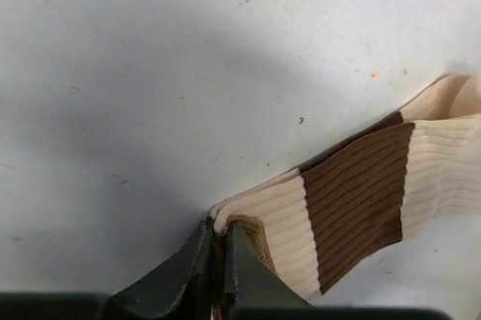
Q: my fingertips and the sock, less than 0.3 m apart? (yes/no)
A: Yes.
